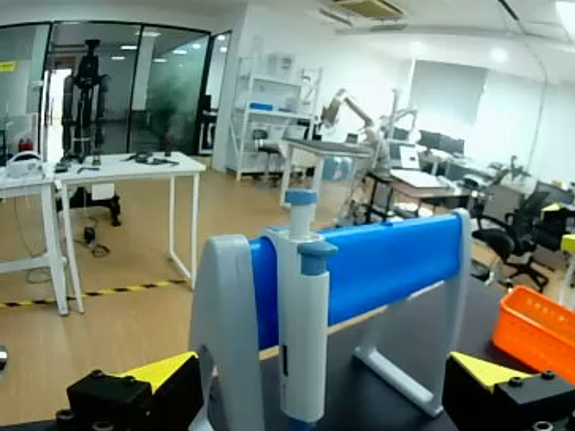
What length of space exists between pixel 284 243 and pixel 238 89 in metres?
4.753

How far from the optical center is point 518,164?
14.167ft

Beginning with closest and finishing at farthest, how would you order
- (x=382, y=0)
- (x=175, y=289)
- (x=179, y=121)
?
1. (x=175, y=289)
2. (x=382, y=0)
3. (x=179, y=121)

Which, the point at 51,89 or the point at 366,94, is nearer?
the point at 51,89

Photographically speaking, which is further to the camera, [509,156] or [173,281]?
[509,156]

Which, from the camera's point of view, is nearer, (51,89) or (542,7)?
(542,7)

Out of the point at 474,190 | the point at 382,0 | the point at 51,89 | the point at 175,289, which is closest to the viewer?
the point at 175,289

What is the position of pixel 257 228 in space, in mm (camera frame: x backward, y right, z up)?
(-3003, -269, -119)

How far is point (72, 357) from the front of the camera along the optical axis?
123.5 centimetres

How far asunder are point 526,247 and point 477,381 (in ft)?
8.718

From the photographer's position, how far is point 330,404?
388 mm

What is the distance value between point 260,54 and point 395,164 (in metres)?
3.159

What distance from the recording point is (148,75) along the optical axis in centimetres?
487.8

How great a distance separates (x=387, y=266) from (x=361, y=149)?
3.409 metres

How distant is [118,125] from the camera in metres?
4.874

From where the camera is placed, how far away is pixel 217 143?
4.956 m

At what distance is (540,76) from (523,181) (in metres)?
1.772

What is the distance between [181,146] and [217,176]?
5.154 feet

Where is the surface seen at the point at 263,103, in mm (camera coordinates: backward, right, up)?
(-4459, -345, 1536)

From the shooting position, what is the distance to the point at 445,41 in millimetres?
3984

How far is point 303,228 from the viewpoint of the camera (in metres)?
0.185

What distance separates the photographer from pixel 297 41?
183.70 inches

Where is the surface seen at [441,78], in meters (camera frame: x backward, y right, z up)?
(-5.365, 2.748, 2.574)
